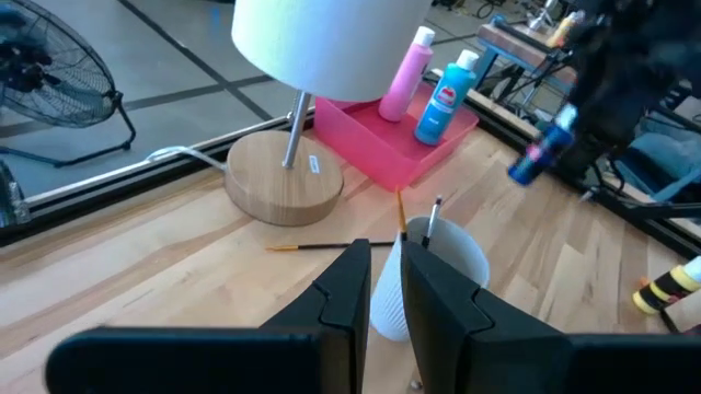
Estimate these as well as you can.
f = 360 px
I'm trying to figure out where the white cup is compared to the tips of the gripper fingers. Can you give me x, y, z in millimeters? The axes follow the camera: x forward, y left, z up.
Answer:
(218, -83, -23)
